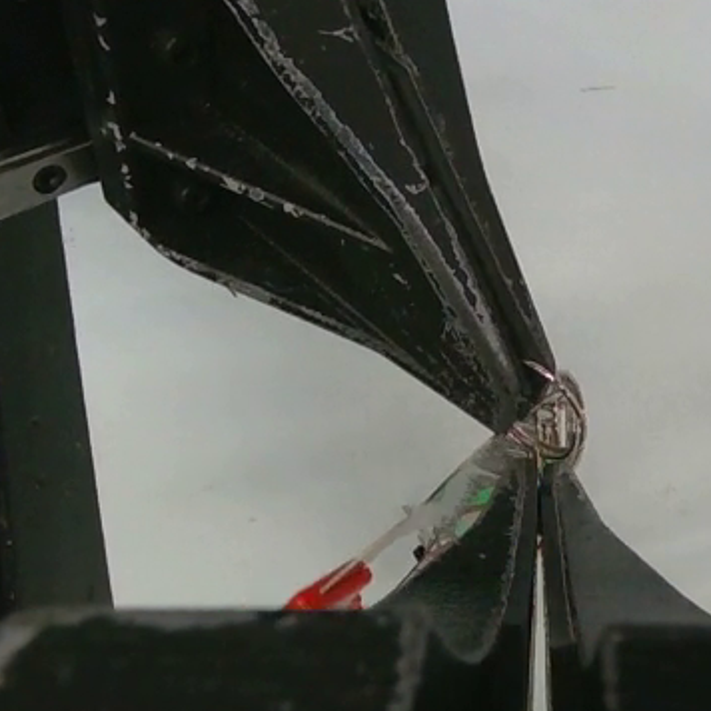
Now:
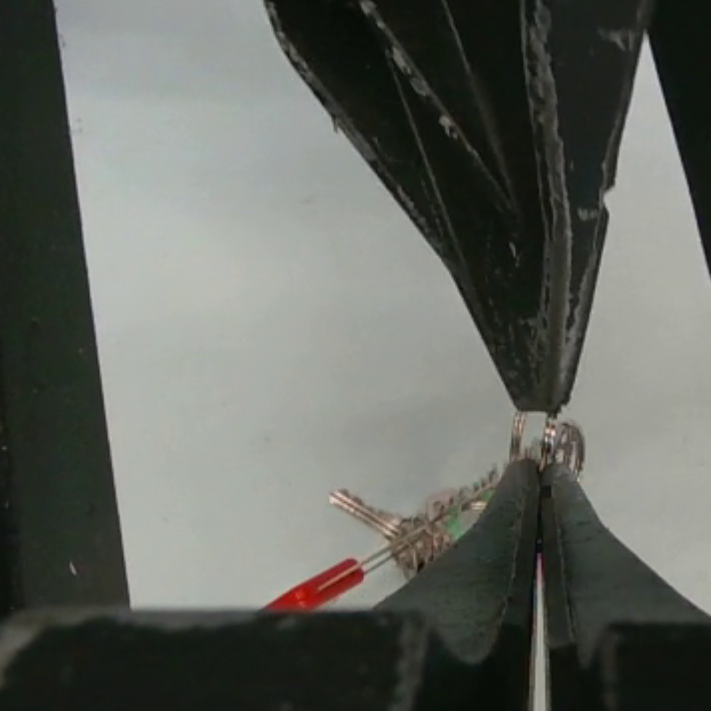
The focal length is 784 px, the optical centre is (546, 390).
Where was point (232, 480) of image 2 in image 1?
[220, 560]
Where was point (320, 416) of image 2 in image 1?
[303, 492]
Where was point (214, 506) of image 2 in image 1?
[203, 586]
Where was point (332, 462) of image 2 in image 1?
[315, 536]
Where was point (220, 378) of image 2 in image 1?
[207, 462]
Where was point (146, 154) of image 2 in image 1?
[134, 255]
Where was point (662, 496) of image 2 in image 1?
[645, 548]
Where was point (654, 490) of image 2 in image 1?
[636, 542]
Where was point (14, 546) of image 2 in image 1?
hidden
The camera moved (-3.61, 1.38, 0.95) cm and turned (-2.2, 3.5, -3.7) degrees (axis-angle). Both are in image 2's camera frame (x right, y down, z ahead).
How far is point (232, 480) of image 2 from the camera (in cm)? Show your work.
Match in image 1: (220, 560)
Lens distortion: small
With the camera's turn undone = (220, 560) rotated by (2.2, -3.5, 3.7) degrees = (155, 510)
Parallax in x = 155 - 232 = -77 px
Pixels from centre = 155 - 546 = -391 px
Depth = (focal length * move right - pixels from centre * move ahead) / parallax = (784 * (-3.61) - (-391) * 0.95) / (-77) = (-2830.24 - (-371.45)) / (-77) = -2458.79 / (-77) = 31.9 cm
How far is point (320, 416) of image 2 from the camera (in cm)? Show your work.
Match in image 1: (303, 492)
Lens distortion: small
With the camera's turn undone = (303, 492) rotated by (2.2, -3.5, 3.7) degrees = (245, 446)
Parallax in x = 245 - 320 = -75 px
Pixels from centre = 245 - 546 = -301 px
Depth = (focal length * move right - pixels from centre * move ahead) / parallax = (784 * (-3.61) - (-301) * 0.95) / (-75) = (-2830.24 - (-285.95)) / (-75) = -2544.29 / (-75) = 33.9 cm
